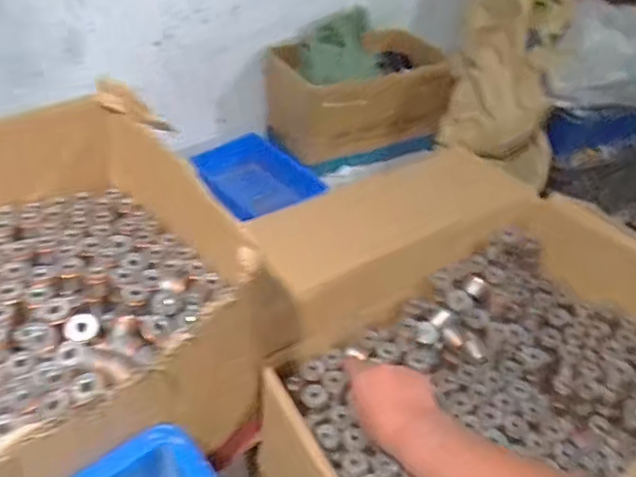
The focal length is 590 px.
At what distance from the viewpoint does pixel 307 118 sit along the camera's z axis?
125.5 centimetres

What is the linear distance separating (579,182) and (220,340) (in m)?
1.460

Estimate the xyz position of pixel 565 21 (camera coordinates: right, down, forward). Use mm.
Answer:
(584, -514, 1425)

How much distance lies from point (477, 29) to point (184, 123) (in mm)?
728

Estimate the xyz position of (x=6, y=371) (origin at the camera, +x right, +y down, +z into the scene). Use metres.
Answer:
(-0.236, 0.101, 0.441)

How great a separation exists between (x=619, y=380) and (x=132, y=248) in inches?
21.66

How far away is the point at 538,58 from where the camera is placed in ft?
4.835

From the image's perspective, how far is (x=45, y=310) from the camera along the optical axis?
46.8 centimetres

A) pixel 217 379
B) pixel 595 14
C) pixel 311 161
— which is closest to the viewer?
pixel 217 379

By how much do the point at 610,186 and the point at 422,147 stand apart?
0.727 meters

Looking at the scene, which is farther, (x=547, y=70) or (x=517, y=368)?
(x=547, y=70)

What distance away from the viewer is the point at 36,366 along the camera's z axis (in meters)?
0.448

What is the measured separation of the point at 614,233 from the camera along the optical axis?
749 millimetres

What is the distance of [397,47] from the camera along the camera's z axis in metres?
1.277

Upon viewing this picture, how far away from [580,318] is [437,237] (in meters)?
0.219

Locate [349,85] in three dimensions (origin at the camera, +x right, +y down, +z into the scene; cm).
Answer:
(6.2, -30.9, 119.9)

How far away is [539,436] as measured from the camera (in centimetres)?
65.8

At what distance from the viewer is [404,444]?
535 mm

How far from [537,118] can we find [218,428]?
1.262 meters

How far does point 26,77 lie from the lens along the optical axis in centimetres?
98.4

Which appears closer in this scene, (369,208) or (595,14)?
(369,208)

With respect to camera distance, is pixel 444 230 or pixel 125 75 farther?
pixel 125 75

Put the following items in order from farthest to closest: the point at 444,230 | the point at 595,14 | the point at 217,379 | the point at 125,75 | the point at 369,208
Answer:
the point at 595,14, the point at 125,75, the point at 369,208, the point at 444,230, the point at 217,379
